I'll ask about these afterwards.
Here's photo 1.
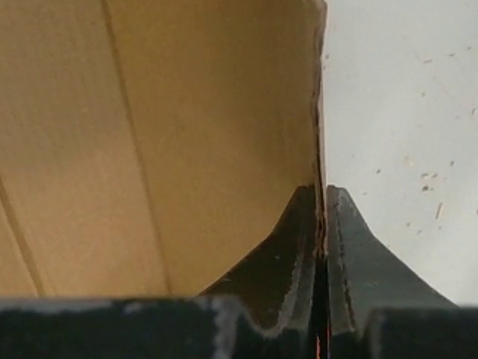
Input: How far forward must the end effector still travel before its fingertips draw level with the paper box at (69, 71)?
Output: 70 millimetres
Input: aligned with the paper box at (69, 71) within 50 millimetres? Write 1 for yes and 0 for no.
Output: 0
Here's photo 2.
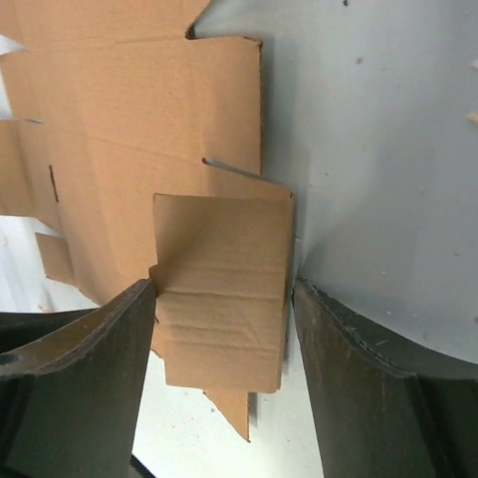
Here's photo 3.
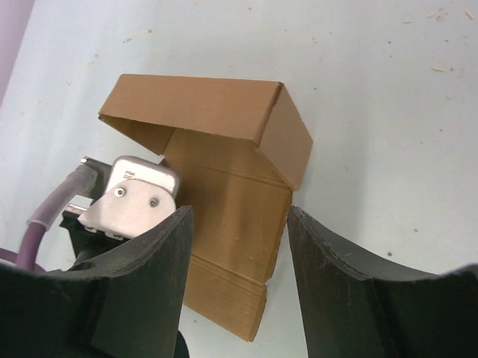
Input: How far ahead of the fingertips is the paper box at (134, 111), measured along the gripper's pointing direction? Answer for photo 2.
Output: 90 millimetres
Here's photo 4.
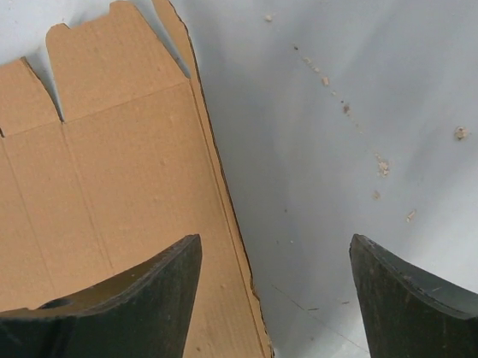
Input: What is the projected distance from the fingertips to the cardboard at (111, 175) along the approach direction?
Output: 68 millimetres
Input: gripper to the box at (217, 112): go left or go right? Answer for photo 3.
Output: Left
